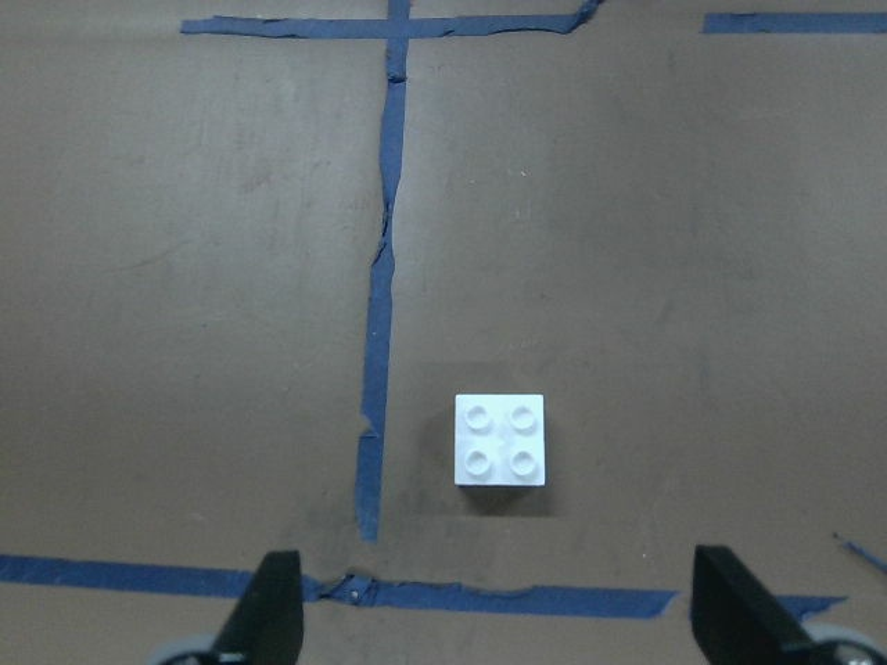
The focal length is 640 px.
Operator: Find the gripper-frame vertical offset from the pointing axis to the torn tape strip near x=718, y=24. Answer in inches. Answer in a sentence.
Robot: The up/down offset of the torn tape strip near x=718, y=24 from the tool axis, in the end effector's frame, is 7.0 inches up.
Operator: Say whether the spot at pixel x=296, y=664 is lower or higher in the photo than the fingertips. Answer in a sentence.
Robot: The spot at pixel x=296, y=664 is lower in the photo.
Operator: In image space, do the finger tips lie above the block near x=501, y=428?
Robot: No.
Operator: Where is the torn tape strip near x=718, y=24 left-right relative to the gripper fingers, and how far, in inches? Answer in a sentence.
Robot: The left/right displacement of the torn tape strip near x=718, y=24 relative to the tool tip is 4.2 inches to the right.
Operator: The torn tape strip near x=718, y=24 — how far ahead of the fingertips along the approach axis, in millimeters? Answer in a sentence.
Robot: Moving straight along its axis, the tool tip reaches the level of the torn tape strip near x=718, y=24 after 142 millimeters.
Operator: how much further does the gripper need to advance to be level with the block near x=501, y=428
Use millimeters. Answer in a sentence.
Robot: In the gripper's forward direction, the gap from the tips to the block near x=501, y=428 measures 71 millimeters.
